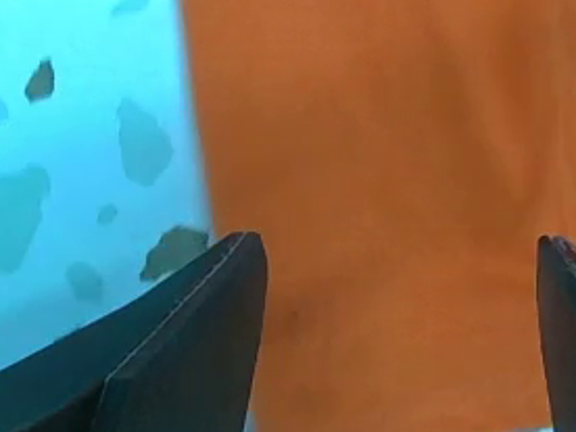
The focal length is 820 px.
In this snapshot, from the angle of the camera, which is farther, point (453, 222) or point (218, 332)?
point (453, 222)

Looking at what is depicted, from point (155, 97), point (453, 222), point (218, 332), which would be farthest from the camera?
point (453, 222)

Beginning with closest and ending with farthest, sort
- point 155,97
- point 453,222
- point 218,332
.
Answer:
1. point 218,332
2. point 155,97
3. point 453,222

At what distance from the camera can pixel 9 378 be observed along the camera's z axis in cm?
9.2

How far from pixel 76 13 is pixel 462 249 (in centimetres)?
12.3

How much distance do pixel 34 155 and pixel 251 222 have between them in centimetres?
5.5

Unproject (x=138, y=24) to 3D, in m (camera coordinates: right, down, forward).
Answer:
(-0.037, -0.049, 0.210)

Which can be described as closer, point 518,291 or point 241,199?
point 241,199

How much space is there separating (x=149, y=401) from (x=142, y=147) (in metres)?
0.129

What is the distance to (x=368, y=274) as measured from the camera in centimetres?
23.4

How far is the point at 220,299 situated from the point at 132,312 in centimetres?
1.5

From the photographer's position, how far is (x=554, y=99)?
0.793ft

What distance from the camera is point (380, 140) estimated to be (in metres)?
0.229

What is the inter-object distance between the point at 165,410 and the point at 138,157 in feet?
0.406

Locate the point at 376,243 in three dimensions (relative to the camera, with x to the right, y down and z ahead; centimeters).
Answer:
(2.6, 0.8, 23.3)

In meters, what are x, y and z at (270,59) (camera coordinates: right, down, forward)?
(-0.004, -0.042, 0.218)

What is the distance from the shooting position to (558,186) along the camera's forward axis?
245 millimetres

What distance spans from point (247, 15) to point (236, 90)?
2.0 cm

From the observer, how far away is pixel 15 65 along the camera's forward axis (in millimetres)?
205

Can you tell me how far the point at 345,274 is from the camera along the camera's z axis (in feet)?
0.763

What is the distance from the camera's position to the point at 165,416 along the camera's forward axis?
0.329 ft

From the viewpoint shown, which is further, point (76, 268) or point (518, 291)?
point (518, 291)

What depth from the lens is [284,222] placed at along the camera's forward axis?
0.741 ft
